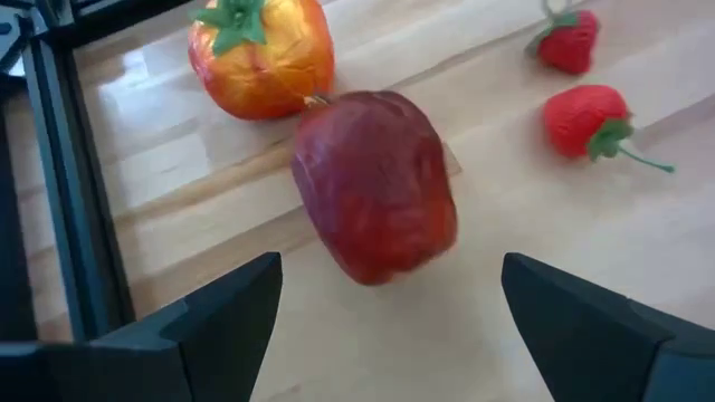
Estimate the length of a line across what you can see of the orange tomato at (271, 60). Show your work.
True span ≈ 7.7 cm
Opposite edges: (190, 60), (333, 60)
Span in pixels = 333 - 190 = 143 px
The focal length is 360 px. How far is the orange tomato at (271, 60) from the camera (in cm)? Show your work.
Depth = focal length * true span / span in pixels = 360 * 7.7 / 143 = 19.4 cm
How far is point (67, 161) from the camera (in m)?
0.209
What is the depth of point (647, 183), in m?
0.196
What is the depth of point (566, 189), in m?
0.199
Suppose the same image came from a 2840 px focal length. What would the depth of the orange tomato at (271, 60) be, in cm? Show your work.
Depth = focal length * true span / span in pixels = 2840 * 7.7 / 143 = 152.9 cm
